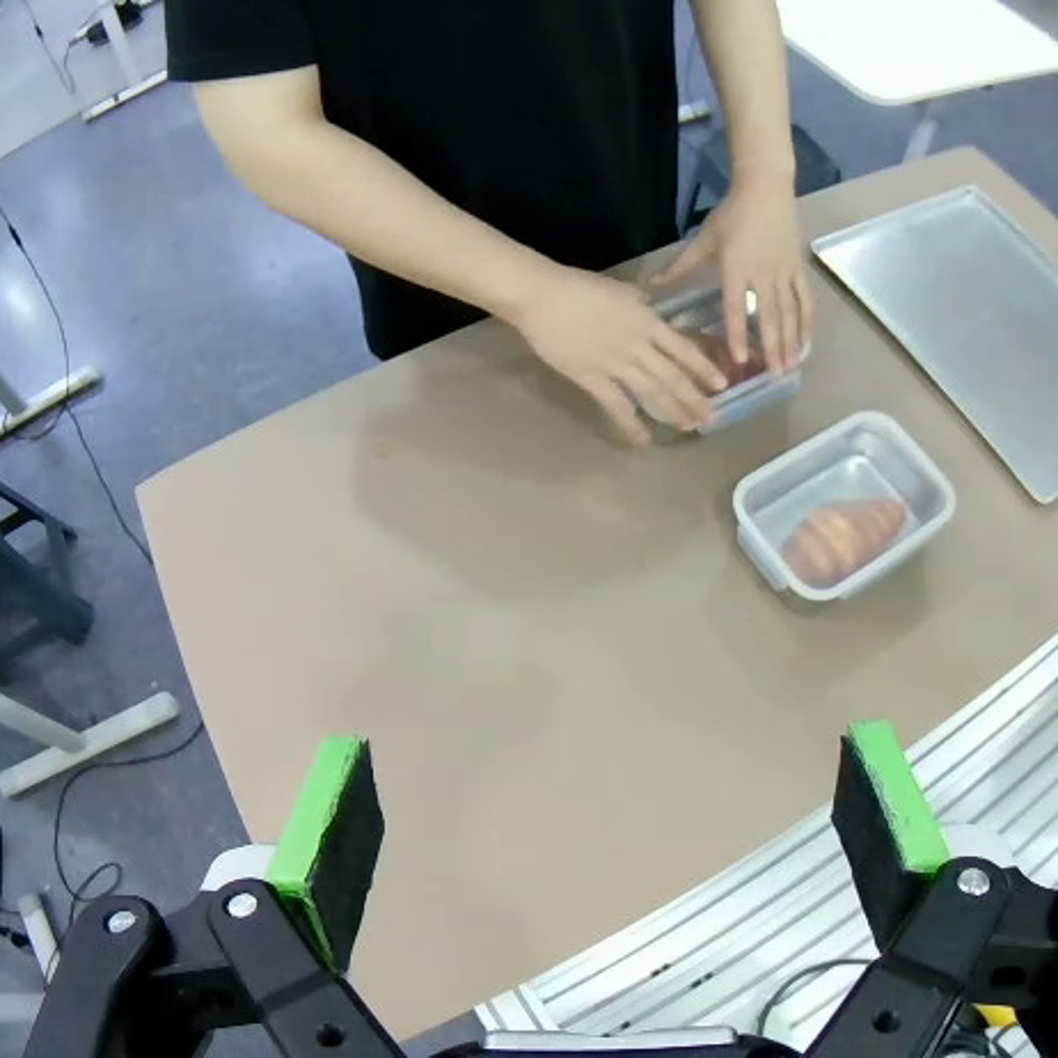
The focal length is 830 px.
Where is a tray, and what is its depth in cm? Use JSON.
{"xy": [1017, 346], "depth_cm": 87.9}
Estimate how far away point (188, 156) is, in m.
2.36
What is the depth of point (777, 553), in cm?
74.9
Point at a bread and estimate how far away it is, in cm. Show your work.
Pixel: (846, 532)
Opposite edges: (826, 506), (866, 565)
Apparent span = √((866 − 826)² + (565 − 506)²) = 71 px
Actual span ≈ 6.4 cm
Depth = focal length × actual span / apparent span = 830 × 6.4 / 71 = 74.8 cm
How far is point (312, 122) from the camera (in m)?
0.61
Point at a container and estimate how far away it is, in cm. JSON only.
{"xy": [866, 456], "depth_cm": 78.6}
